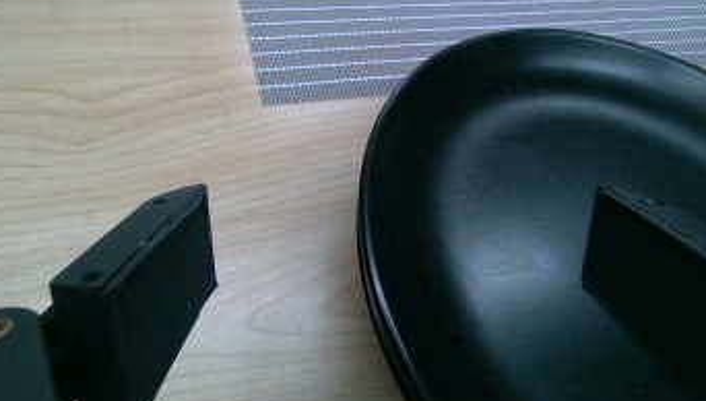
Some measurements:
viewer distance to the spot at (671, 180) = 0.197 metres
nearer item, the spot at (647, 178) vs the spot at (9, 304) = the spot at (9, 304)
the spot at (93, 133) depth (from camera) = 0.194 metres
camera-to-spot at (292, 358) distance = 0.155 metres
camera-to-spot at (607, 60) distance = 0.206 metres
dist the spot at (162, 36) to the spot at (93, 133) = 0.071 metres
